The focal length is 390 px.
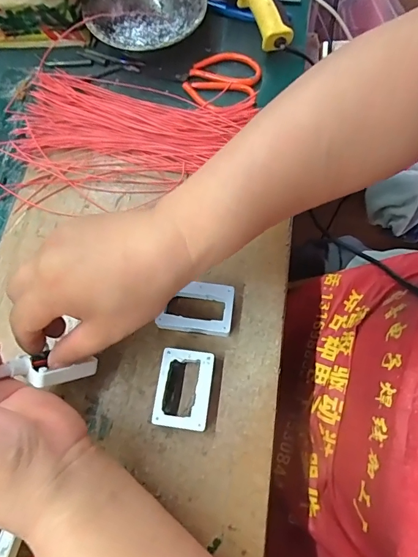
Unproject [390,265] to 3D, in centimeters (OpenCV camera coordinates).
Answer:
(19.5, -1.5, 42.4)

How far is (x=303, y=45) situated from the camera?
43.6 centimetres

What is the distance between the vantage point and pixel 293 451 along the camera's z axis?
387mm

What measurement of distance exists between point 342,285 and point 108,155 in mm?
279

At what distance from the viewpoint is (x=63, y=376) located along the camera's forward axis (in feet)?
0.892

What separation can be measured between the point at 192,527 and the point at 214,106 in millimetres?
371

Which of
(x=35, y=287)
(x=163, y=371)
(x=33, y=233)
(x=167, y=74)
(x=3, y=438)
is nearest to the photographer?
(x=3, y=438)

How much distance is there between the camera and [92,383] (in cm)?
31.1

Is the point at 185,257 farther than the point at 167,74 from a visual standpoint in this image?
No

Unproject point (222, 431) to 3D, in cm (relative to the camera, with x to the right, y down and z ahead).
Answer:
(1.0, 11.6, 29.9)

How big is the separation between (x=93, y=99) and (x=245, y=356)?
30.1 cm

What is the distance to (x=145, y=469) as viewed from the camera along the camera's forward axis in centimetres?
29.0

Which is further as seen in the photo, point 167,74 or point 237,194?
point 167,74

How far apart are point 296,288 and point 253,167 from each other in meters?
0.246

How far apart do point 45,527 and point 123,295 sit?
0.408 ft

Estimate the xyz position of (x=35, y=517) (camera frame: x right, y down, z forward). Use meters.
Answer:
(-0.088, 0.121, 0.200)

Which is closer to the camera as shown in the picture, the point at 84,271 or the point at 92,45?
the point at 84,271

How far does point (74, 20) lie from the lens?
0.412 m

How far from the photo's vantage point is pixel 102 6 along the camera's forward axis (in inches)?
16.94

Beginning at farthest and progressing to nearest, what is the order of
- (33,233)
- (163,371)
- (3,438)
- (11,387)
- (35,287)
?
(33,233) > (163,371) > (11,387) > (35,287) > (3,438)

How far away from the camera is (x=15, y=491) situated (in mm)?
197

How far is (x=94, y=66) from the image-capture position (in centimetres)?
42.9

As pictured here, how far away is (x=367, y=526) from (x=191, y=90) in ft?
1.447
